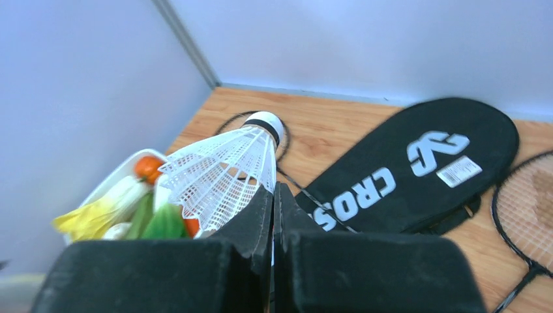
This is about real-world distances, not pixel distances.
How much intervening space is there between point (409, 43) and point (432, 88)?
11.5 centimetres

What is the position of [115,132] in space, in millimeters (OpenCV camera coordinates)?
(-424, -61, 743)

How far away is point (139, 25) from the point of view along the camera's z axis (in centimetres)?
73.0

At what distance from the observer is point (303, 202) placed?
55.3cm

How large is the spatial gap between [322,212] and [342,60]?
1.136 ft

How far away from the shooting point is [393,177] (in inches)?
20.66

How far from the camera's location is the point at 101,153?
72.6 cm

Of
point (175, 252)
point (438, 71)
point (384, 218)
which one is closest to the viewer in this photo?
point (175, 252)

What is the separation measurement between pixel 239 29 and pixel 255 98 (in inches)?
7.52

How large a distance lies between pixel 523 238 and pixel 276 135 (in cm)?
45.2

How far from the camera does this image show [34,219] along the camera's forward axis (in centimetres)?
63.7

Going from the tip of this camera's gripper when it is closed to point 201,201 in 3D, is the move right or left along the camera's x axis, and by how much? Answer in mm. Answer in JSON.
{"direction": "left", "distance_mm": 32}

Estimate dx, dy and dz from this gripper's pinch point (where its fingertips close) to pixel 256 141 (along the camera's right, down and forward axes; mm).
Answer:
(-4, -25, 9)

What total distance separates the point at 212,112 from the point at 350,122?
424mm

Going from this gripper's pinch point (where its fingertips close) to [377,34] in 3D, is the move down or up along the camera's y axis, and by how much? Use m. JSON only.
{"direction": "up", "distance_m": 0.253}

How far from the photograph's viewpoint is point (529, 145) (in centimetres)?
47.9

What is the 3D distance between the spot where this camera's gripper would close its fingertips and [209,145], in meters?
0.037

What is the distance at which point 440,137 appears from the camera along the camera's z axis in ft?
1.734

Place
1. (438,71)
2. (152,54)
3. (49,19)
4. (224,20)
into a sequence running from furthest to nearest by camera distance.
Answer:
(152,54) > (224,20) > (49,19) > (438,71)

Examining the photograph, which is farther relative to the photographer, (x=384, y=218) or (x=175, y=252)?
(x=384, y=218)

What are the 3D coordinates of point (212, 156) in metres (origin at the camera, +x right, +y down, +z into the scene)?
(-0.033, 0.001, 0.149)

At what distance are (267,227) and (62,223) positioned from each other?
69.8cm

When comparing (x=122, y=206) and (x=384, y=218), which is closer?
(x=384, y=218)

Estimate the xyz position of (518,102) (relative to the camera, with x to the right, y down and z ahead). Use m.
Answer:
(0.454, -0.097, 0.513)

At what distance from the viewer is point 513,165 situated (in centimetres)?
46.6

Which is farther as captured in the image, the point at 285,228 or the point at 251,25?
the point at 251,25

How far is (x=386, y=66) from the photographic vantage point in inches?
23.19
